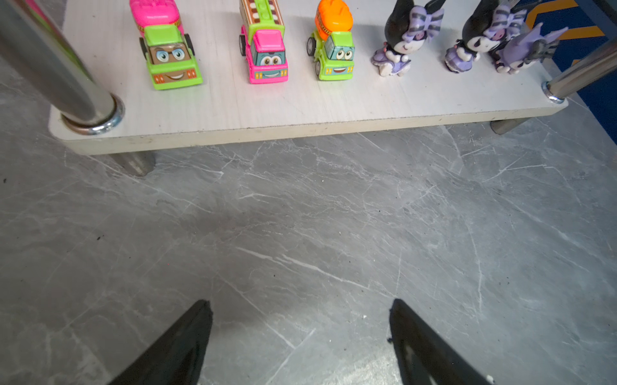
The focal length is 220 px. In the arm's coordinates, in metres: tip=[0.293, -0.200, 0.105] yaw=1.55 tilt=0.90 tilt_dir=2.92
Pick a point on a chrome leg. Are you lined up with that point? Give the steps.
Chrome leg: at (138, 163)
Where the gripper would land if lowered vertically: (274, 300)
Gap right in the picture ≈ -0.116 m
Gap up in the picture ≈ 0.095 m
Picture right, in the arm's axes = (cos(yaw), sin(yaw)) = (cos(1.55), sin(1.55)) = (0.021, 1.000)
Picture up, in the arm's axes = (-sin(yaw), cos(yaw)) = (-1.000, 0.021)
Move = gap right × picture right + gap up × picture up = -0.116 × (0.021, 1.000) + 0.095 × (-1.000, 0.021) = (-0.097, -0.114) m
Goal = tip + move = (0.293, -0.200) + (-0.097, -0.114) = (0.196, -0.314) m
Distance to move = √((-0.097)² + (-0.114)²) = 0.150 m
Lined up (within 0.02 m)? 0.150 ≥ 0.02, so no
